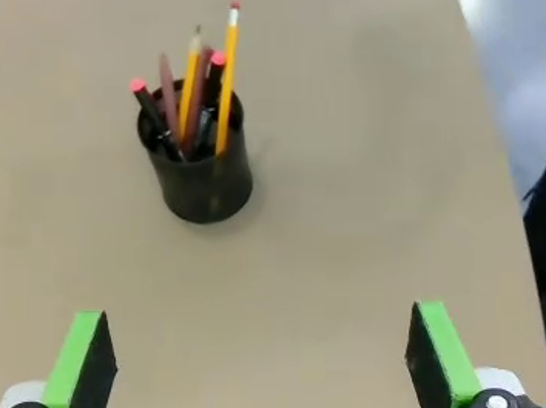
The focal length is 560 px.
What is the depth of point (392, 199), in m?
0.485
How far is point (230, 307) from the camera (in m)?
0.441
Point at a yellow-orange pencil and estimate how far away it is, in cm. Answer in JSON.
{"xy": [222, 120], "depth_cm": 43.7}
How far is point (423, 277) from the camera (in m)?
0.443
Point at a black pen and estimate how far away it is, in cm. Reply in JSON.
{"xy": [139, 90], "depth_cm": 41.7}
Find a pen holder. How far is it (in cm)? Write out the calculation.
Position in the image: (208, 187)
Opposite edges: (154, 171), (245, 155)
Span in the image = sqrt((245 - 154)**2 + (171 - 155)**2) = 92 px
Actual span ~ 7.4 cm
Depth = focal length * actual span / span in the image = 560 * 7.4 / 92 = 45.0 cm
